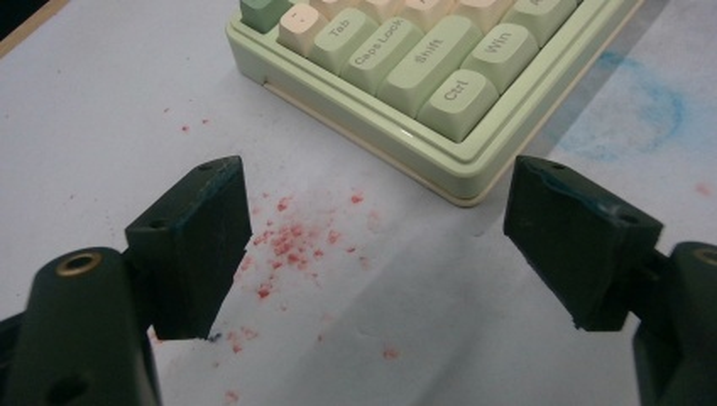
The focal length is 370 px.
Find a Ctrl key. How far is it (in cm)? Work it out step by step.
Position in the image: (464, 97)
Opposite edges: (437, 129), (482, 76)
Size in pixels = sqrt((482 - 437)**2 + (129 - 76)**2) = 70 px
Real size ~ 2.2 cm
Depth = focal length * real size / size in pixels = 370 * 2.2 / 70 = 11.6 cm
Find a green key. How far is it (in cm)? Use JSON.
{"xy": [432, 61], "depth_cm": 12.6}
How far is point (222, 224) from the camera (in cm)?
8.9
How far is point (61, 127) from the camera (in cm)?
22.8
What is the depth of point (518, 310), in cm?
11.2
